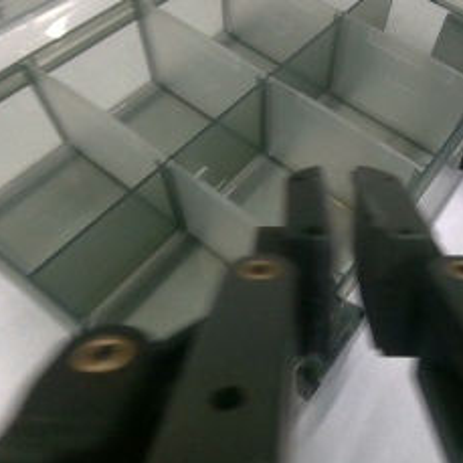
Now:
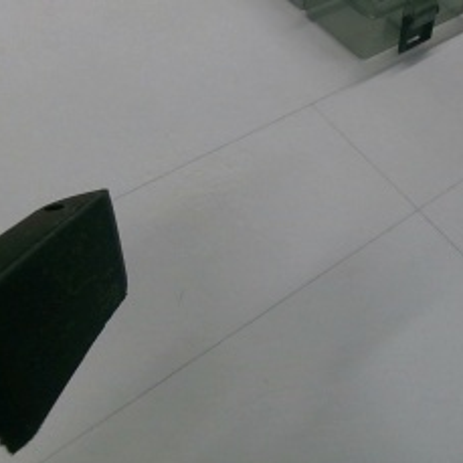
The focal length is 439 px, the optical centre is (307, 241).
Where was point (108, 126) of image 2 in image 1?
out of view
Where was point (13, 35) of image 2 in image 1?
out of view
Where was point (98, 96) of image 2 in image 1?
out of view
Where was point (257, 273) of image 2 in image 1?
out of view
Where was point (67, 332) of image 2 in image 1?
on the gripper
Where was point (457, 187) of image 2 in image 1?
out of view
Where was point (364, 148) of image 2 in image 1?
out of view
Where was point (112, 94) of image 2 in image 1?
out of view
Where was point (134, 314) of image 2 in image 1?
out of view
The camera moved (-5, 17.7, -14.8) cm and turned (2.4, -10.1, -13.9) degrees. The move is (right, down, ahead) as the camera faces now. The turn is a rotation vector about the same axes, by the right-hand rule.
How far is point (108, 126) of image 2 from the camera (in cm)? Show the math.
Same point in image 1: out of view, so can't triangulate
Estimated depth ≈ 24.0 cm
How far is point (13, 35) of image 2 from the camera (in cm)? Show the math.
Same point in image 1: out of view, so can't triangulate
Estimated depth ≈ 27.3 cm
